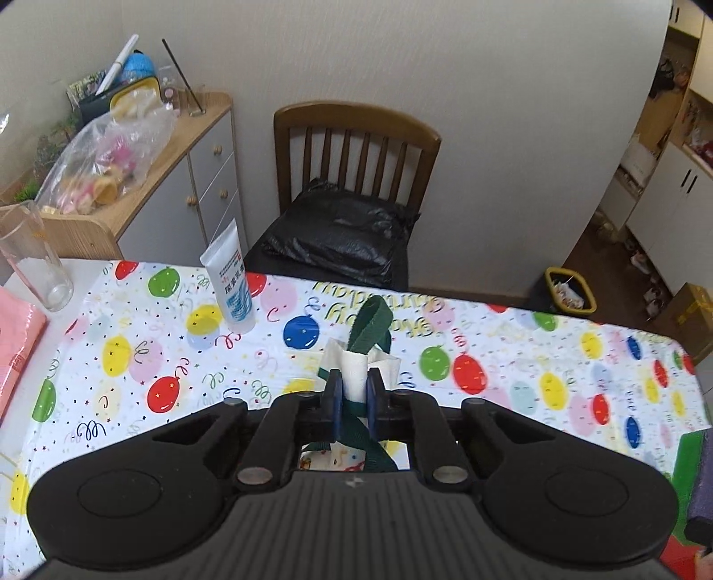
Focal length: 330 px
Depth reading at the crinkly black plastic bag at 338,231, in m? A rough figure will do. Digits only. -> 0.81
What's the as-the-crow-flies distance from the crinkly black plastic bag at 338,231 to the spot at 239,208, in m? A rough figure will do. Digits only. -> 0.37
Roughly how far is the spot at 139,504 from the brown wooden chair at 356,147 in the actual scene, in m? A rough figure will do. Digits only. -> 0.93
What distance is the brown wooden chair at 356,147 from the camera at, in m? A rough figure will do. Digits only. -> 0.85
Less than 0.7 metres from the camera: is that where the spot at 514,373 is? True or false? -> True.
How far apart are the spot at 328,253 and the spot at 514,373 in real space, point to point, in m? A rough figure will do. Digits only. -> 0.54
